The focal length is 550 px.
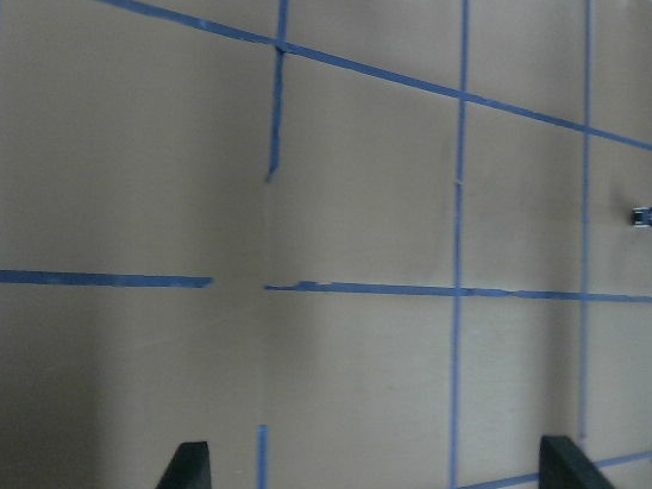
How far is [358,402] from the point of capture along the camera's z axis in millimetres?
601

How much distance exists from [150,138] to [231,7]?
0.500ft

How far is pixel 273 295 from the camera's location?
1.808ft

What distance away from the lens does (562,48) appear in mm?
763

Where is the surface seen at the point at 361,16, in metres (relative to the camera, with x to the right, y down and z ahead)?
(0.038, -0.248, 0.602)

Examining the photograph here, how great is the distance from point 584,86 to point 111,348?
0.708 m

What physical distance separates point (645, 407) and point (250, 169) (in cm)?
73.2

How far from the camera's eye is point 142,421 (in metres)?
0.489

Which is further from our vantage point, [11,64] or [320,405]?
[320,405]

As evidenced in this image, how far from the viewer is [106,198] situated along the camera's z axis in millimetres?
476

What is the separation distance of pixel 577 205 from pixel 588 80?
18.0 cm

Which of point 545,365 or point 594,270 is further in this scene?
point 594,270

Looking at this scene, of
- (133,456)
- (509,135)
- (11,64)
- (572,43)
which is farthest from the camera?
(572,43)

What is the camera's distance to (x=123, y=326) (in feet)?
1.580

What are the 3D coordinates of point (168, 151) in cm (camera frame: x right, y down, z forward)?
(-14.3, -8.4, 50.2)

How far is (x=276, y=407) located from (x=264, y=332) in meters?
0.078

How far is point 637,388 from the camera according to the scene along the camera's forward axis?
84.6 centimetres

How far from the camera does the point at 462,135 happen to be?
67.5 cm

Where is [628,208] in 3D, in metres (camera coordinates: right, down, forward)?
(0.462, -0.054, 0.841)

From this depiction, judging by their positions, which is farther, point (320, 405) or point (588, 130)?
point (588, 130)

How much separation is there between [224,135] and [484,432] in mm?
482

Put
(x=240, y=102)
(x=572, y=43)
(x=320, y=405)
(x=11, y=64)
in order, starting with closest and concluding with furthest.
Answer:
(x=11, y=64) → (x=240, y=102) → (x=320, y=405) → (x=572, y=43)

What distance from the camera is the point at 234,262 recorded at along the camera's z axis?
53.2 cm
